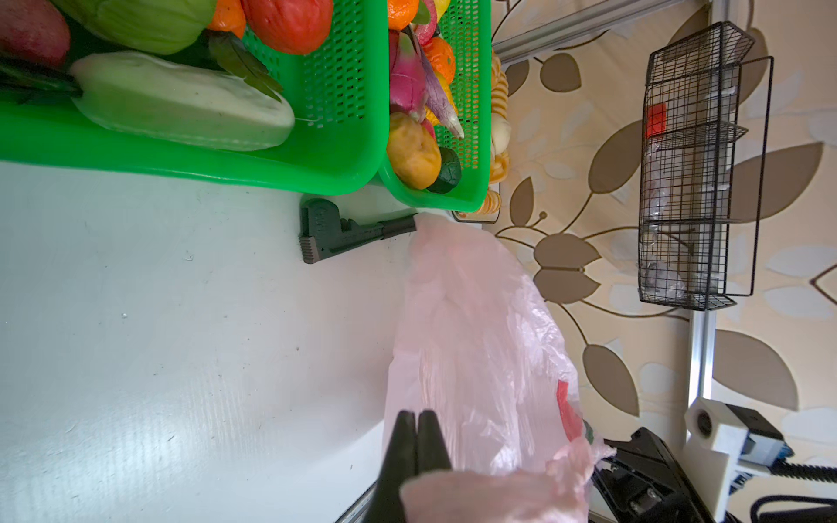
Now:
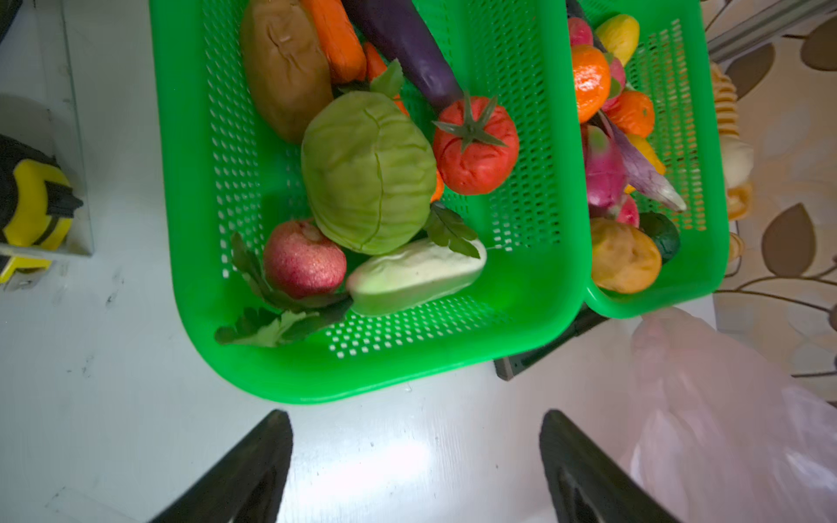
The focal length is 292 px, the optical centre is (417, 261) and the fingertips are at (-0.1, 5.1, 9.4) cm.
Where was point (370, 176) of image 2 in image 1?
out of view
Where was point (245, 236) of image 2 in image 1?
out of view
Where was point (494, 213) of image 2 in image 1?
[308, 89]
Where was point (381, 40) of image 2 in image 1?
out of view
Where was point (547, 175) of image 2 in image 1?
[358, 50]
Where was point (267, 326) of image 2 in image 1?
out of view
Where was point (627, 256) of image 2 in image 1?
[416, 144]
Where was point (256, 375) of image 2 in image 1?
out of view
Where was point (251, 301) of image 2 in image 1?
out of view
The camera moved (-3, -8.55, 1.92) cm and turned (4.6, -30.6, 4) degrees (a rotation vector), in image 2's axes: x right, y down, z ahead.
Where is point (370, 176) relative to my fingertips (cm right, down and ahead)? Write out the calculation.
Match in image 1: out of view, so can't triangulate
Depth ≈ 16.6 cm
Right of the camera ≈ -2.7 cm
Down from the camera ≈ -4.5 cm
Offset = (right, down, depth) − fingertips = (-2.7, -4.5, 16.6) − (-0.1, 5.1, 9.4) = (-2.6, -9.6, 7.2) cm
Between the fingers? no
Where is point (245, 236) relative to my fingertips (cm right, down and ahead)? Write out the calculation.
Match in image 1: out of view, so can't triangulate
Depth ≈ 18.2 cm
Right of the camera ≈ -10.8 cm
Down from the camera ≈ -1.4 cm
Offset = (right, down, depth) − fingertips = (-10.8, -1.4, 18.2) − (-0.1, 5.1, 9.4) = (-10.7, -6.5, 8.8) cm
Between the fingers? no
